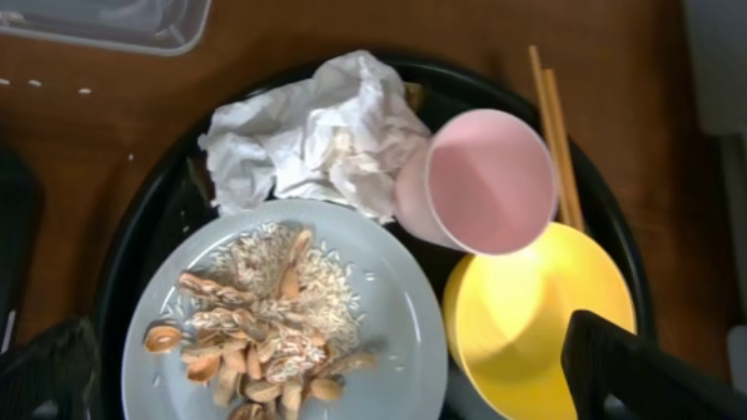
[request] How far are the tips of the gripper jaws from the pink cup near [476, 181]? Reply in plain English.
[reply] About 23.6 cm from the pink cup near [476, 181].
[request] How far are the tips of the gripper jaws from the round black tray near [171, 210]? Reply in plain English.
[reply] About 22.0 cm from the round black tray near [171, 210].
[request] How far are the tips of the gripper jaws from the plate near [390, 402]? Reply in plain English.
[reply] About 23.5 cm from the plate near [390, 402].
